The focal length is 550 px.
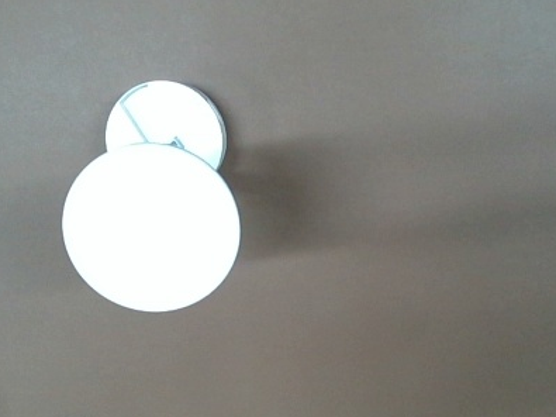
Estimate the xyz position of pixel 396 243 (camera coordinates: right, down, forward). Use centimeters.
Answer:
(13.1, 3.9, 60.3)

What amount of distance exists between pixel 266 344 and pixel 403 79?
32.8 cm

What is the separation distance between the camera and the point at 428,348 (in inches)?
24.63

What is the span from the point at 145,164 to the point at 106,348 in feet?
1.161

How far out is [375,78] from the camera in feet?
1.872

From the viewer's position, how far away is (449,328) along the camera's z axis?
621 mm

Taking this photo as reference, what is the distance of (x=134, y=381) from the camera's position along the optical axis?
639 mm

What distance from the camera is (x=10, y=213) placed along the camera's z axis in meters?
0.602

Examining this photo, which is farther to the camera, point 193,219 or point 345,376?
point 345,376

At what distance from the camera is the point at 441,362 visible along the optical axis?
629mm

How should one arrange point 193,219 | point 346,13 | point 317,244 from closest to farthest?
1. point 193,219
2. point 346,13
3. point 317,244

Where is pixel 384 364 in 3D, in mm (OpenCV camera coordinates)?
(126, 184, 630)

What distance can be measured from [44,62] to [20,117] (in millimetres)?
63

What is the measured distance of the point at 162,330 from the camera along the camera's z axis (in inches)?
24.66

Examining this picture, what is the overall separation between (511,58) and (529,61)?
1.9 centimetres

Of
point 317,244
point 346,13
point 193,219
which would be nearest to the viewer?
point 193,219

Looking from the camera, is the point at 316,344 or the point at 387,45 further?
the point at 316,344

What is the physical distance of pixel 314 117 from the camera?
0.579 m

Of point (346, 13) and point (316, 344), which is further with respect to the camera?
point (316, 344)

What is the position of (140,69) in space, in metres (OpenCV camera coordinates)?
(-0.141, -0.141, 0.572)

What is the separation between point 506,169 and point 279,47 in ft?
0.894

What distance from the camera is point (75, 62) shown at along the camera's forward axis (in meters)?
0.572

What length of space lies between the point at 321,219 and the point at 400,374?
0.693ft
